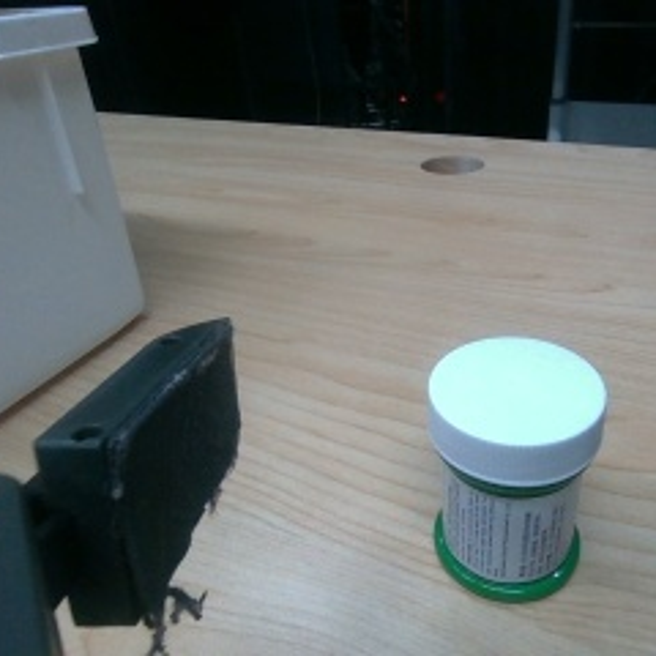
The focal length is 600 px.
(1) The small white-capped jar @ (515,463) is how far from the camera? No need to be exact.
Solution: It's roughly 12 cm from the lens.
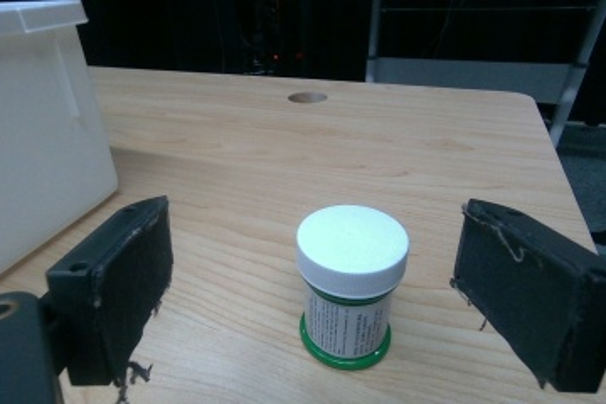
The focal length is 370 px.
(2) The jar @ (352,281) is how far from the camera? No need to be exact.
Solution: It's roughly 12 cm from the lens.
